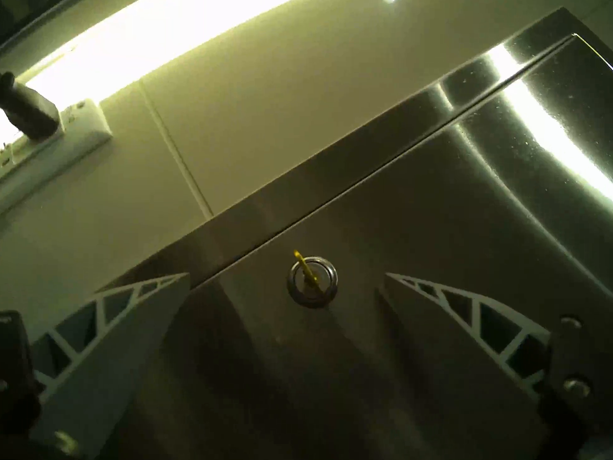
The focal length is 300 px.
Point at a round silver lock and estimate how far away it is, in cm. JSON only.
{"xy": [314, 290], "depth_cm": 13.3}
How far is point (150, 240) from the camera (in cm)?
15.4
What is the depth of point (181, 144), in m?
0.176
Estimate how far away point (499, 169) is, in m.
0.144
